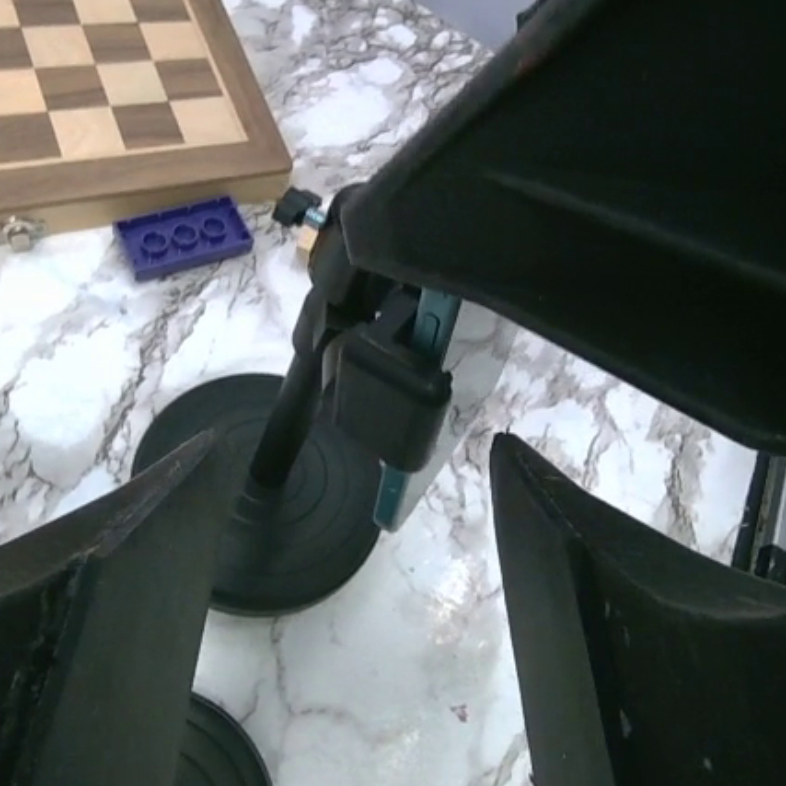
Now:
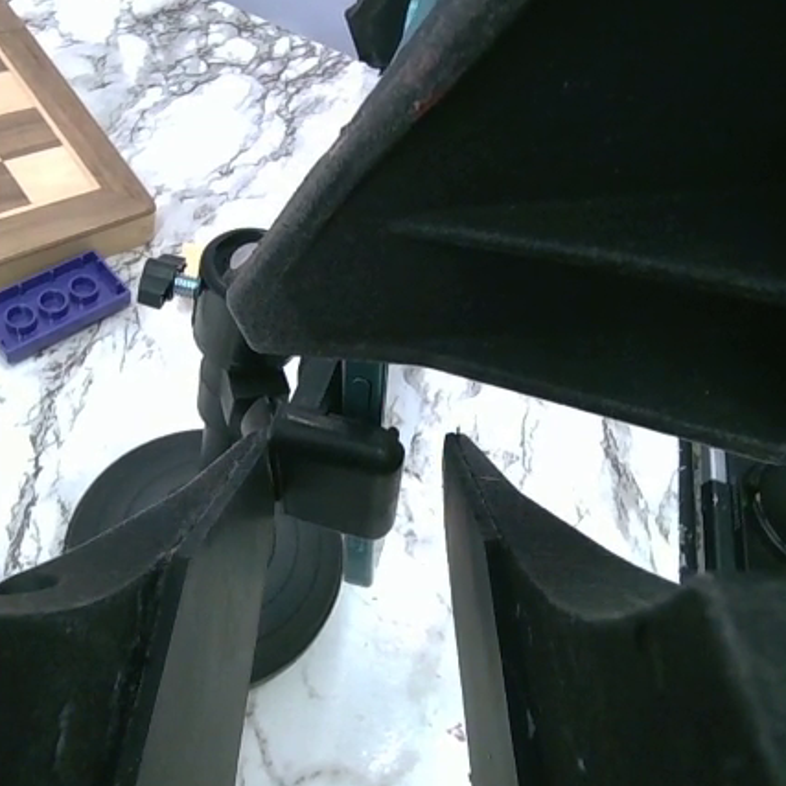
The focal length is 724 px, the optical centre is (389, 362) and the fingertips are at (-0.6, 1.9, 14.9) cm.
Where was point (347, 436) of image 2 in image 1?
[407, 366]
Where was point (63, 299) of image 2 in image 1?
[194, 234]
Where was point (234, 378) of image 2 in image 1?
[331, 310]
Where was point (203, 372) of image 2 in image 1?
[306, 303]
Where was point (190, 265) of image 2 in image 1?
[322, 204]
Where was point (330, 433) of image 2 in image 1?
[393, 360]
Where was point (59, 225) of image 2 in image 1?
[205, 167]
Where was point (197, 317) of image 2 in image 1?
[316, 250]
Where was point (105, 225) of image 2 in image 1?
[245, 175]
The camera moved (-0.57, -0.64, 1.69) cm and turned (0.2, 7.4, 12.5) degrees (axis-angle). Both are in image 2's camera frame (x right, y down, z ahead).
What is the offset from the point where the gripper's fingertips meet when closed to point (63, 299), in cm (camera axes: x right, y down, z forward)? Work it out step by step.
Match in image 1: (194, 234)
Lens distortion: small, but the point shifts too little to triangulate reliably
Depth by eye ≈ 33.9 cm
Right of the camera = (x - centre x) * depth / focal length = (63 - 389) * 33.9 / 724 = -15.3 cm
Down from the camera = (y - centre y) * depth / focal length = (299 - 362) * 33.9 / 724 = -2.9 cm
Offset = (right, down, depth) - fingertips = (-15.3, -2.9, 33.9) - (-0.6, 1.9, 14.9) = (-14.7, -4.8, 19.0) cm
Between the fingers? no
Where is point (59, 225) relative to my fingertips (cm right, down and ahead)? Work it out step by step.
Match in image 1: (205, 167)
Lens distortion: small
Without the rotation = (205, 167) rotated by (-0.2, -7.4, -12.5) degrees = (62, 218)
Parallax in y = 218 - 225 = -7 px, too small to triangulate
Depth by eye ≈ 34.2 cm
Right of the camera = (x - centre x) * depth / focal length = (59 - 389) * 34.2 / 724 = -15.6 cm
Down from the camera = (y - centre y) * depth / focal length = (225 - 362) * 34.2 / 724 = -6.5 cm
Offset = (right, down, depth) - fingertips = (-15.6, -6.5, 34.2) - (-0.6, 1.9, 14.9) = (-15.0, -8.4, 19.3) cm
Between the fingers? no
